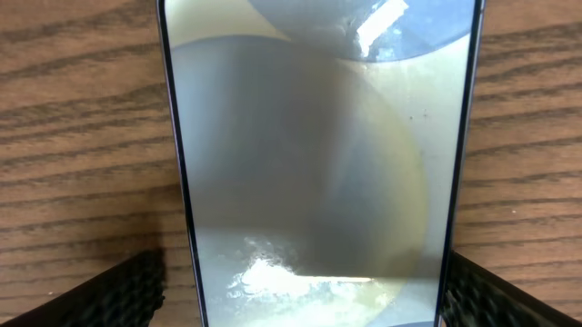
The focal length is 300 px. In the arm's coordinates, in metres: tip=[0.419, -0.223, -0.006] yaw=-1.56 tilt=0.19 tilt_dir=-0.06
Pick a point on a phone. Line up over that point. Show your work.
Phone: at (320, 85)
Going straight down, the gripper lands at: (288, 268)
Offset right in the picture ≈ 0.008 m
Offset up in the picture ≈ 0.058 m
Picture right, in the arm's axes = (cos(yaw), sin(yaw)) = (cos(-1.56), sin(-1.56)) = (0.011, -1.000)
Picture up, in the arm's axes = (-sin(yaw), cos(yaw)) = (1.000, 0.011)
Move = offset right × picture right + offset up × picture up = 0.008 × (0.011, -1.000) + 0.058 × (1.000, 0.011) = (0.058, -0.007) m
New position = tip + move = (0.419, -0.223) + (0.058, -0.007) = (0.477, -0.230) m
Length of the move = √(0.058² + (-0.007)²) = 0.058 m
Lined up to begin with (within 0.02 m)? 0.058 ≥ 0.02, so no
